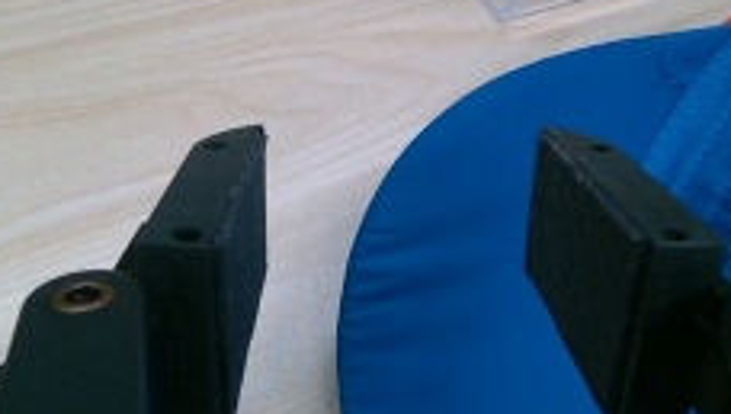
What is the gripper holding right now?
The gripper isn't holding anything; its jaws are open and empty.

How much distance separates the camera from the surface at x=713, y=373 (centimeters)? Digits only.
7

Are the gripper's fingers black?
Yes, both fingers are black or very dark.

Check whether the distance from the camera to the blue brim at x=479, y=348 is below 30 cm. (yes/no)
Yes

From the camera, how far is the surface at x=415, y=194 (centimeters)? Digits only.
15

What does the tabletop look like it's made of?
It looks like pale wood, or a surface with a wood-grain finish.

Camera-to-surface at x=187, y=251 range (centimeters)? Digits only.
8

